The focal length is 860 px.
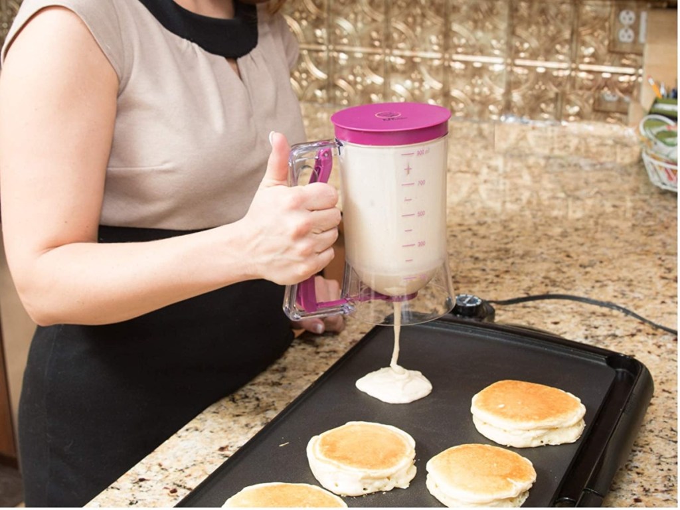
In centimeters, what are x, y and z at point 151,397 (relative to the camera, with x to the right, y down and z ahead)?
(-25, 19, 112)

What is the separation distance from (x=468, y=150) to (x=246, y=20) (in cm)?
99

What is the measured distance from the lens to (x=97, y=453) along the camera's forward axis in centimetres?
111

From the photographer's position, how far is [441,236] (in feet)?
2.83

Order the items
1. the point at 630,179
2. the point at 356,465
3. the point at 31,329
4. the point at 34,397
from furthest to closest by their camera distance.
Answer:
the point at 31,329 > the point at 630,179 > the point at 34,397 > the point at 356,465

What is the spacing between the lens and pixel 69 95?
0.89 meters

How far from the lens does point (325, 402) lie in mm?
948

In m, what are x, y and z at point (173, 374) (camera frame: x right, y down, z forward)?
(-0.22, 0.16, 1.12)

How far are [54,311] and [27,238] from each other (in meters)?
0.09

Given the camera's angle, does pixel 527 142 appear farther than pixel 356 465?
Yes

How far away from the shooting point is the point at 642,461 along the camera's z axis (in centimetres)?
95

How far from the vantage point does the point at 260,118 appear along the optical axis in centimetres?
117

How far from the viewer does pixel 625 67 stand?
205 cm

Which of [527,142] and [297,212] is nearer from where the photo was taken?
[297,212]

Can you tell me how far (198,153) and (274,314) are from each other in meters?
0.27

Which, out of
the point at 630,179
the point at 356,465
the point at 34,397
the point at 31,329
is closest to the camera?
the point at 356,465

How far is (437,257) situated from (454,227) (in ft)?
2.80

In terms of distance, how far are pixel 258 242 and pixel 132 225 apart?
0.30 metres

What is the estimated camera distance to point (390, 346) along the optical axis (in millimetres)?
1076

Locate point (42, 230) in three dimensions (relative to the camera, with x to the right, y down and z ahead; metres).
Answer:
(-0.31, -0.03, 0.90)

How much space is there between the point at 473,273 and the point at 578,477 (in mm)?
699

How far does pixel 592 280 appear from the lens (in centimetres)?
143

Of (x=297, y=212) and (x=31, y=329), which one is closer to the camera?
(x=297, y=212)
